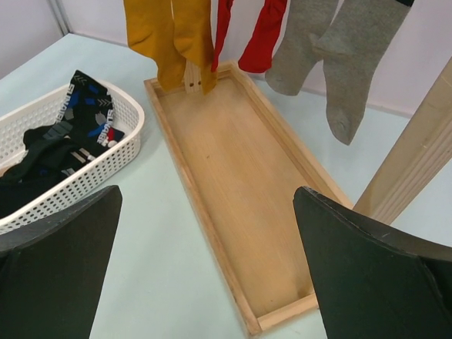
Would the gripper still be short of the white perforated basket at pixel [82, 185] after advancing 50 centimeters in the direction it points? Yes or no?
No
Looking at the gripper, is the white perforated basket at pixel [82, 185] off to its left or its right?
The white perforated basket at pixel [82, 185]? left.
